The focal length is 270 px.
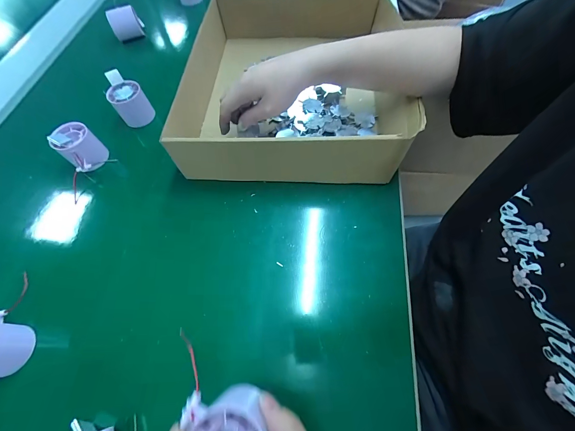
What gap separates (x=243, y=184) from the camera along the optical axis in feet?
1.249

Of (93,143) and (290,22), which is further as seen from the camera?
(290,22)

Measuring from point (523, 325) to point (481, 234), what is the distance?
9.4 centimetres

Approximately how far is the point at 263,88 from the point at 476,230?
0.985 feet

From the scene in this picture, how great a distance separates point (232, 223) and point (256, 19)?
509 mm

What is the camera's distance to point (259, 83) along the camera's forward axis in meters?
0.323

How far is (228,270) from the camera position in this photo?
1.077ft

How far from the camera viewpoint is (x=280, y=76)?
324 mm

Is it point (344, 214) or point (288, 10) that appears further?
point (288, 10)

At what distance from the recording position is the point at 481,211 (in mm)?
294

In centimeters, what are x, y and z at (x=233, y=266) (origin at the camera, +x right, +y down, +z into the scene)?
(-6.7, 6.4, 32.8)

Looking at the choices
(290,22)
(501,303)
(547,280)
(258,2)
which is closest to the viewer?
(547,280)

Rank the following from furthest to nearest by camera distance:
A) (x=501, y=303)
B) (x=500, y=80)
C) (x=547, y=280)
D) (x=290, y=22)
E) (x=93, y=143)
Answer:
(x=290, y=22) > (x=93, y=143) > (x=500, y=80) > (x=501, y=303) > (x=547, y=280)

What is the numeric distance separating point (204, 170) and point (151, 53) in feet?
1.616

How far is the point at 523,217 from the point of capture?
0.826 feet

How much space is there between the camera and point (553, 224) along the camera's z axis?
23.4 cm

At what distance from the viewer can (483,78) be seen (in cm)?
30.8

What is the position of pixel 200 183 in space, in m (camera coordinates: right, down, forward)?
(-0.129, -0.047, 0.391)

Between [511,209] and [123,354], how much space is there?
1.454ft

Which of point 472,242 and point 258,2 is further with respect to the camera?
point 258,2

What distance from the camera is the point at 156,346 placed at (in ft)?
0.986

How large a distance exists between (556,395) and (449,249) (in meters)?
0.163

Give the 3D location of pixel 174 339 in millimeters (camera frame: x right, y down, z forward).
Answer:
(-129, 143, 304)
